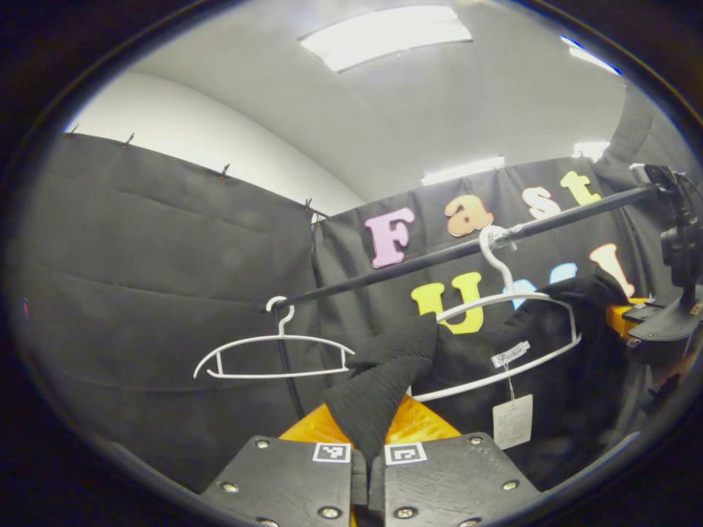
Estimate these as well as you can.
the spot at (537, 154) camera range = 193.1 cm
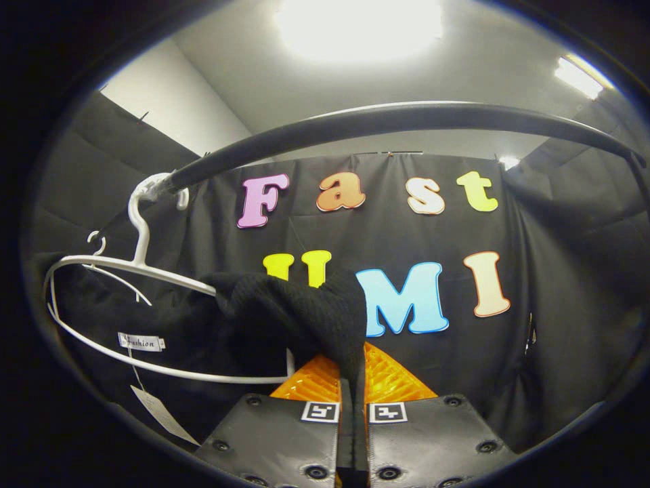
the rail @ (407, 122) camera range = 7.9 cm
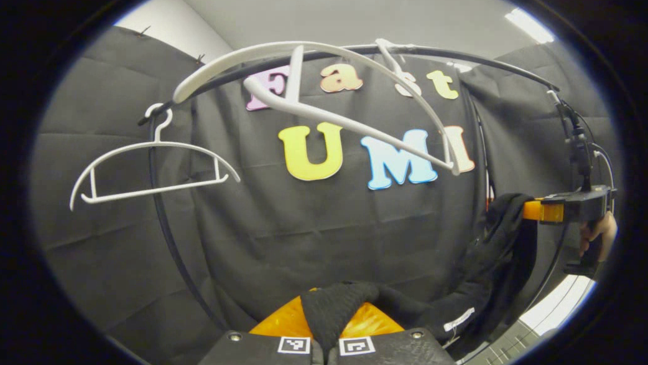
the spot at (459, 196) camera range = 93.6 cm
